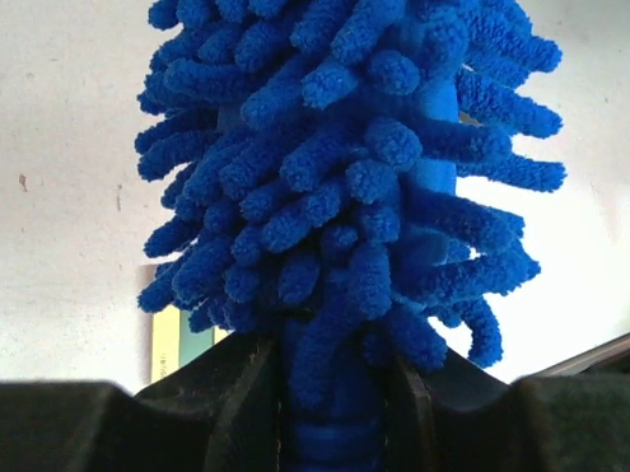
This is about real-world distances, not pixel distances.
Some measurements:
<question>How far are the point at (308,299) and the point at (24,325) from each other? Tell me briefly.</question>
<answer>28.0 cm or so.</answer>
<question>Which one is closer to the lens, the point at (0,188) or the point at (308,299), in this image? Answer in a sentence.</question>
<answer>It looks like the point at (308,299) is nearer.</answer>
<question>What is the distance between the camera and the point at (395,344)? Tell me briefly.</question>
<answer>Roughly 9.0 cm from the viewpoint.</answer>
